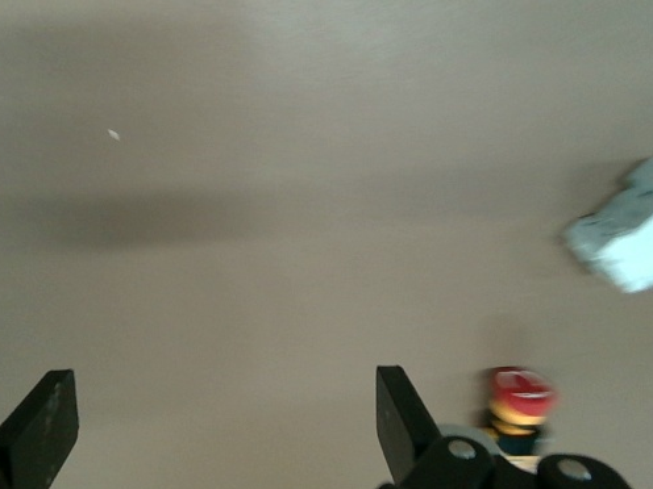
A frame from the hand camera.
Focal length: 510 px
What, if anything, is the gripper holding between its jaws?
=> The gripper isn't holding anything between its jaws.
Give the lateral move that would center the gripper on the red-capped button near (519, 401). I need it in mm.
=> right by 189 millimeters
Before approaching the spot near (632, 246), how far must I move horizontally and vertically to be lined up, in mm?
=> right by 237 millimeters / up by 10 millimeters
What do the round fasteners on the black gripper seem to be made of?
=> Metal
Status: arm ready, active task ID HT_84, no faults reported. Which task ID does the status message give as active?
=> HT_84
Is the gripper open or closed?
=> The gripper is open.
